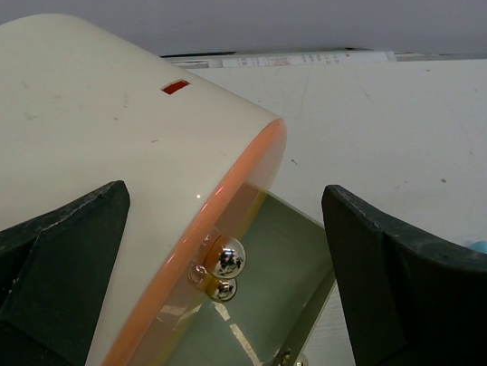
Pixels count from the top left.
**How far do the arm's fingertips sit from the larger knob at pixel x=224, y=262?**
5.0 cm

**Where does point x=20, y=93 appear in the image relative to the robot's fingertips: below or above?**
Above

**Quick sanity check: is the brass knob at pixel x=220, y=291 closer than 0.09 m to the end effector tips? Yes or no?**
No

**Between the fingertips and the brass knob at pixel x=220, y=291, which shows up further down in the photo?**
The brass knob at pixel x=220, y=291

